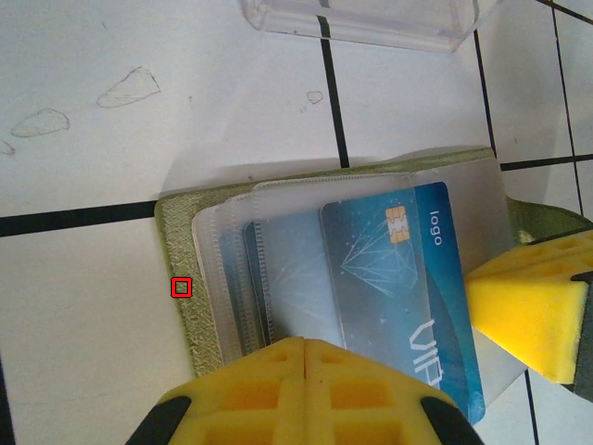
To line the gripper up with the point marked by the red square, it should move 2.9 centimetres to the left and 1.8 centimetres up.
